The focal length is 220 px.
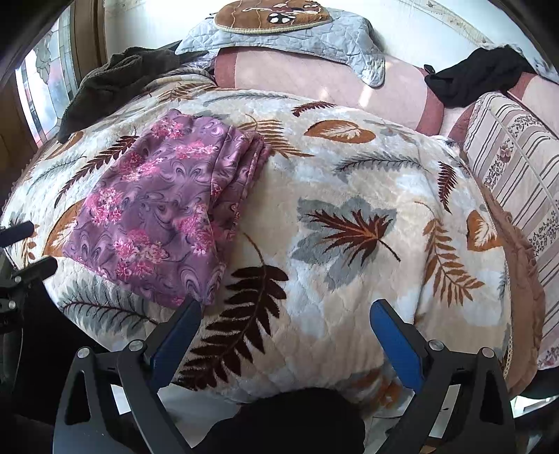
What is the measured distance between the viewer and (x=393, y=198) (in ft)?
0.917

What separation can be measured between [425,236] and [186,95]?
24.11 inches

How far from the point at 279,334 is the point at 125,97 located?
2.303ft

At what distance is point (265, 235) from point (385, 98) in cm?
56.4

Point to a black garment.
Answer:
[479,77]

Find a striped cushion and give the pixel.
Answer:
(516,167)

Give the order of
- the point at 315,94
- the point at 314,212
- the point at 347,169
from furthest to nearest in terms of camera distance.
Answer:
the point at 315,94 > the point at 347,169 > the point at 314,212

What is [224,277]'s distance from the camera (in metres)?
0.194

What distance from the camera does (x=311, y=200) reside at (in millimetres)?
260

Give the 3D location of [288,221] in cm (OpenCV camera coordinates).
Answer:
(0.7, -1.9, 23.9)

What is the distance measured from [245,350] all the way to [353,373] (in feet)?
0.327

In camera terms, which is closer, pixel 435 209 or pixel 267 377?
pixel 267 377

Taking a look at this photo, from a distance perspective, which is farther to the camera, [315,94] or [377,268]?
[315,94]

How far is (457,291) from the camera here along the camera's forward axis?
7.93 inches

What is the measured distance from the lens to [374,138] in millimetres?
383

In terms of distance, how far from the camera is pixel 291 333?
17.2 centimetres

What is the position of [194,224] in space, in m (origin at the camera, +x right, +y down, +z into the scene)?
(-0.084, -0.013, 0.193)

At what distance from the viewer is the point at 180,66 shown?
1.564ft

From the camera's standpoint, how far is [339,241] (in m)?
0.228
